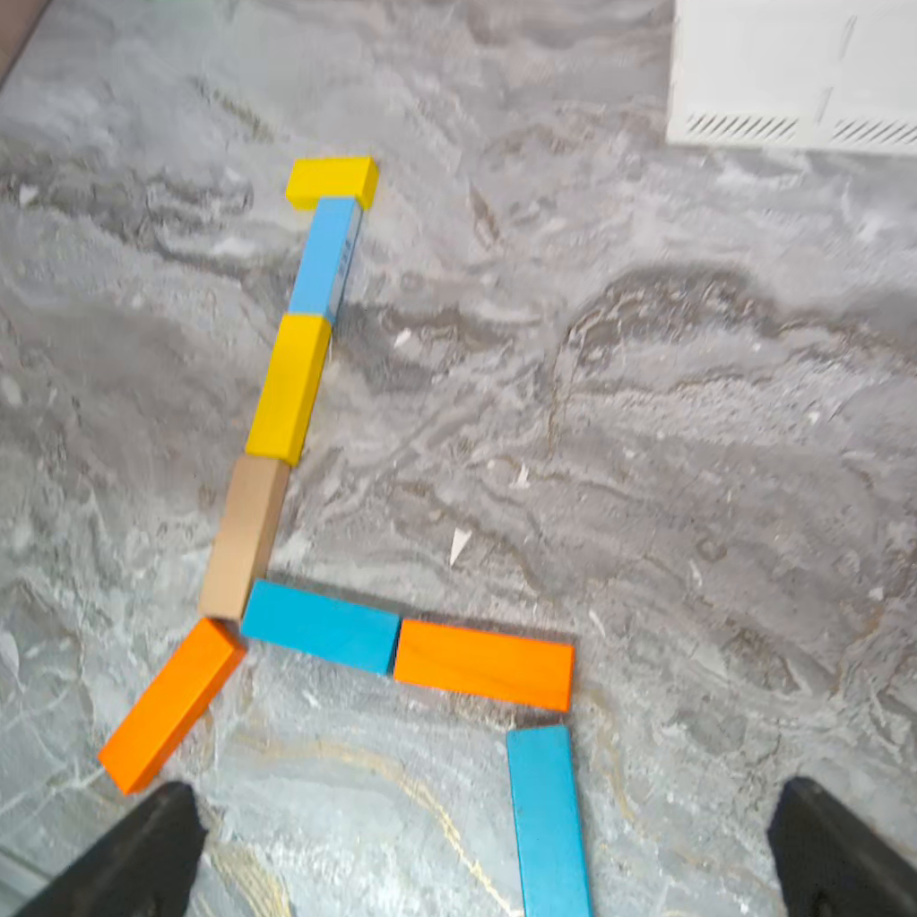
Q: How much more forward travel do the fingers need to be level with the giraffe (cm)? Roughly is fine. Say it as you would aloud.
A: Twenty-three centimetres.
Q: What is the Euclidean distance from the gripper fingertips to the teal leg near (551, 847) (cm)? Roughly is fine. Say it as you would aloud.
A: Twenty-one centimetres.
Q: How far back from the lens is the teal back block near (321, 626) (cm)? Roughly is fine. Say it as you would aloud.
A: Thirty-three centimetres.
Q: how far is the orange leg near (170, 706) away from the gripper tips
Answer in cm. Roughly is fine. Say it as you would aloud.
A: Thirty-one centimetres.
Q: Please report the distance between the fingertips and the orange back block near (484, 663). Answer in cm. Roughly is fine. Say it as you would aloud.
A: Twenty-one centimetres.
